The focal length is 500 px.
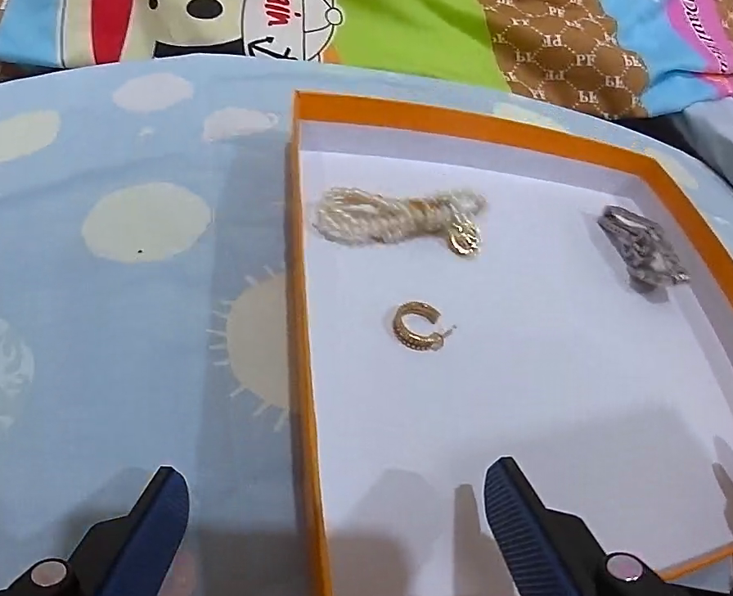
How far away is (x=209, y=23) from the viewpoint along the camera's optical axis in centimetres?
30.7

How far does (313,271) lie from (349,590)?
107 millimetres

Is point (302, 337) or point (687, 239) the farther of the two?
point (687, 239)

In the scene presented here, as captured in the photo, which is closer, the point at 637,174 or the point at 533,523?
the point at 533,523

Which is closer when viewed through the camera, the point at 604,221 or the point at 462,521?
the point at 462,521

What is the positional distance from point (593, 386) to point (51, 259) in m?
0.205

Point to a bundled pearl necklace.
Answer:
[401,218]

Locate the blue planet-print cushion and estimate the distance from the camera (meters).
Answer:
(4, 312), 0.140 meters

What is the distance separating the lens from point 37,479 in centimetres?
10.8

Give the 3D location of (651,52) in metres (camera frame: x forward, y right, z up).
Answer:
(0.394, 0.281, 0.242)

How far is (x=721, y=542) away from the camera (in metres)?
0.132

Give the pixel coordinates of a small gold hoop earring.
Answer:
(417,326)

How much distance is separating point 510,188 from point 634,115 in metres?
0.260

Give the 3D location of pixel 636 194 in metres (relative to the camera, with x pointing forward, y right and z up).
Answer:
(0.265, 0.161, 0.063)

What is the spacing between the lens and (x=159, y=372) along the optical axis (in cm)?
14.0

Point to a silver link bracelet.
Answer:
(642, 255)

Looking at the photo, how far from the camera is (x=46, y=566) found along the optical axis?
0.061 meters

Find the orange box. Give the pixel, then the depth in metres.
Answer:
[304, 328], 0.132 metres

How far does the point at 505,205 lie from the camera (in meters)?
0.235

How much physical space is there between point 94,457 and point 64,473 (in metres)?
0.010

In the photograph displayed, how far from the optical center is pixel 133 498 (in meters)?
0.113

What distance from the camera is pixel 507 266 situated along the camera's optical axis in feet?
0.668
